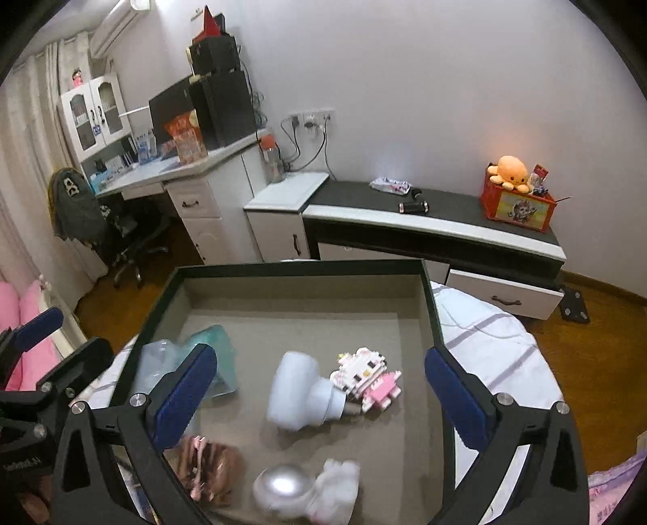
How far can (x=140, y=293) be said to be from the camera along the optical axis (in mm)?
1450

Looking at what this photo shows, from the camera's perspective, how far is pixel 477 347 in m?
0.20

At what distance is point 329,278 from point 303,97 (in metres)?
1.15

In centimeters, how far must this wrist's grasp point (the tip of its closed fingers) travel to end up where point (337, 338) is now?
11.4

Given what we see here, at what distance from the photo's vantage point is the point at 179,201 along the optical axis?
1.00 metres

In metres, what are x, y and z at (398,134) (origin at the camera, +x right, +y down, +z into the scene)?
(0.367, -0.657, 0.971)

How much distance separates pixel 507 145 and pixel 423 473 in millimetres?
1243

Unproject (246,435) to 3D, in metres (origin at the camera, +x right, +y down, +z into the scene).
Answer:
(-0.063, 0.136, 0.177)

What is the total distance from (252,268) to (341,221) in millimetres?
766

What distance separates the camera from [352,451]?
159 millimetres

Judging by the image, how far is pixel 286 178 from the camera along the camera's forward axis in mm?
1270

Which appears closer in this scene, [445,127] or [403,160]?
[445,127]

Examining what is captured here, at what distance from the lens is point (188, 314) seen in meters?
0.28

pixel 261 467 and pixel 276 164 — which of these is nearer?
pixel 261 467

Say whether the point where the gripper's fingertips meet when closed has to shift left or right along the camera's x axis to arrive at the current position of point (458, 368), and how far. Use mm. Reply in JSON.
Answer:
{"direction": "right", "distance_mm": 53}

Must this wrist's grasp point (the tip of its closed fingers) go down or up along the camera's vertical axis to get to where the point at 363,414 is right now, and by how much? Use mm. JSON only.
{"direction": "down", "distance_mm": 76}

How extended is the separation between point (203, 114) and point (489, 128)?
4.165 feet

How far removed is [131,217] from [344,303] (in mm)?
1806

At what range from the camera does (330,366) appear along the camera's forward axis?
218 mm

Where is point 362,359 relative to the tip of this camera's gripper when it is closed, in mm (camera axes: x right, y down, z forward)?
(33, 29, 60)

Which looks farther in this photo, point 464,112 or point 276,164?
point 276,164

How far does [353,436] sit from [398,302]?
0.14 metres

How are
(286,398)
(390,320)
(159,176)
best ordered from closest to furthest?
(286,398), (390,320), (159,176)

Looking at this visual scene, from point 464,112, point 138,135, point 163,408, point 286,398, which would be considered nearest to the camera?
point 163,408

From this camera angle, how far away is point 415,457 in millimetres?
145

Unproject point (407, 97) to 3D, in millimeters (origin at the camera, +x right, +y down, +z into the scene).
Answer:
(384, -782, 826)

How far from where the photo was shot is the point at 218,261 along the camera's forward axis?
1243 mm
